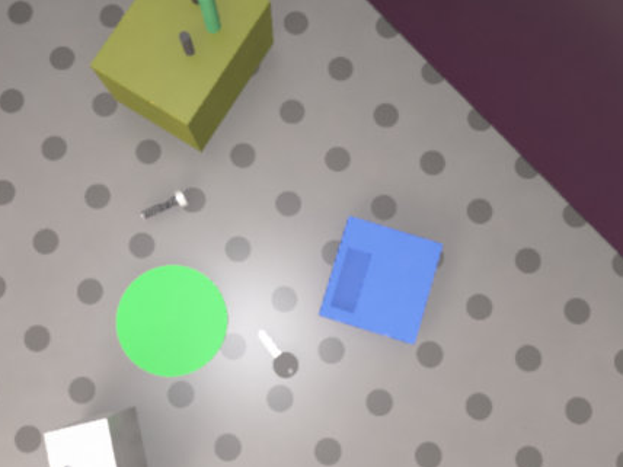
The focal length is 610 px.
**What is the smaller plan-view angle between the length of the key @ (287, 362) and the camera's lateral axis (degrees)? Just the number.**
44

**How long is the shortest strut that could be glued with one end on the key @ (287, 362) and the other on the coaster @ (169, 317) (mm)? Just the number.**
27

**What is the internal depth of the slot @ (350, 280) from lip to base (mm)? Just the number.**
4

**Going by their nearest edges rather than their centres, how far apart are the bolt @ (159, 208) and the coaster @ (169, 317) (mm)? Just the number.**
40

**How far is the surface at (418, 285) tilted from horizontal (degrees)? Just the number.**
0

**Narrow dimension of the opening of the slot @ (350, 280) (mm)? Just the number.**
19

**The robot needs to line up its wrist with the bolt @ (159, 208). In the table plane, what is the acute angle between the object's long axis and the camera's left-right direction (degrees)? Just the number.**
26

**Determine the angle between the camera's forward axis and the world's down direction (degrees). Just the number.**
10

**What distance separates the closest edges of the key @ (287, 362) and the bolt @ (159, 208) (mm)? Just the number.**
119

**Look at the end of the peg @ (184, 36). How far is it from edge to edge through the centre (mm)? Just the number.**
8

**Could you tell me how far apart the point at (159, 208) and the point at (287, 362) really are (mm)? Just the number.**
162

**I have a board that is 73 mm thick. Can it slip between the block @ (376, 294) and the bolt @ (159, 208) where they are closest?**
yes

